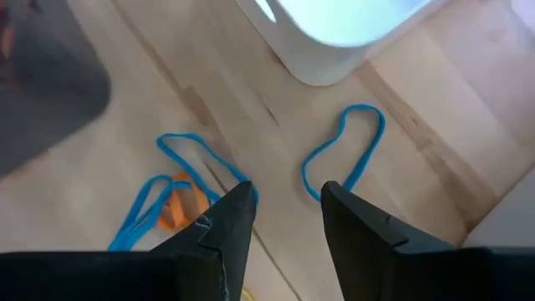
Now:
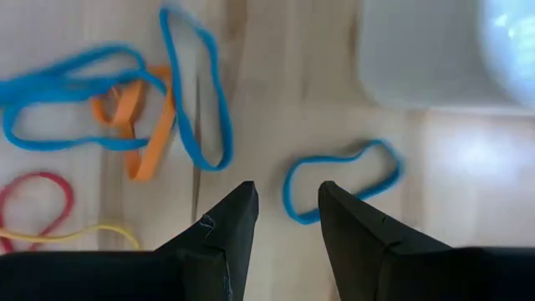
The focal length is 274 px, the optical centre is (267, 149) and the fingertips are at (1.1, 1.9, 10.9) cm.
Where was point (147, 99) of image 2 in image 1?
[185, 198]
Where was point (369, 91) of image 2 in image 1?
[314, 82]
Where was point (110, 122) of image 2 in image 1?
[175, 226]
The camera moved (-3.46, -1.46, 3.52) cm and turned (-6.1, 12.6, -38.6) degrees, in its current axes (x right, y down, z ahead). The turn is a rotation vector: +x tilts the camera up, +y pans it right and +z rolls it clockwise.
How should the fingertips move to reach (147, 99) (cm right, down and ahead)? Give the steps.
Match in image 1: (185, 198)
Lens distortion: small
Corrected for the turn = (185, 198) rotated by (6.1, -12.6, 38.6) degrees = (114, 85)
Disparity in x = 114 - 147 = -33 px
Pixels from centre = 114 - 267 = -153 px
Depth = (focal length * move right - pixels from centre * move ahead) / disparity = (274 * (-3.46) - (-153) * 3.52) / (-33) = (-948.04 - (-538.56)) / (-33) = -409.48 / (-33) = 12.4 cm
Right of the camera = (x - centre x) * depth / focal length = (147 - 267) * 12.4 / 274 = -5.4 cm
Down from the camera = (y - centre y) * depth / focal length = (99 - 149) * 12.4 / 274 = -2.3 cm
From the fingertips = (right, down, depth) - fingertips = (-5.4, -2.3, 12.4) - (1.1, 1.9, 10.9) = (-6.5, -4.2, 1.5) cm
If I closed now, would that point be between the fingertips? no
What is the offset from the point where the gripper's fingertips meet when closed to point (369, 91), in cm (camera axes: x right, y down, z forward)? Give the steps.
Match in image 1: (314, 82)
Lens distortion: small
Corrected for the turn = (314, 82) rotated by (6.1, -12.6, 38.6) degrees = (299, 80)
Disparity in x = 299 - 369 = -70 px
Pixels from centre = 299 - 267 = 32 px
Depth = (focal length * move right - pixels from centre * move ahead) / disparity = (274 * (-3.46) - 32 * 3.52) / (-70) = (-948.04 - 112.64) / (-70) = -1060.68 / (-70) = 15.2 cm
Right of the camera = (x - centre x) * depth / focal length = (369 - 267) * 15.2 / 274 = 5.7 cm
Down from the camera = (y - centre y) * depth / focal length = (91 - 149) * 15.2 / 274 = -3.2 cm
From the fingertips = (right, down, depth) - fingertips = (5.7, -3.2, 15.2) - (1.1, 1.9, 10.9) = (4.6, -5.1, 4.3) cm
If I closed now, would that point be between the fingertips? no
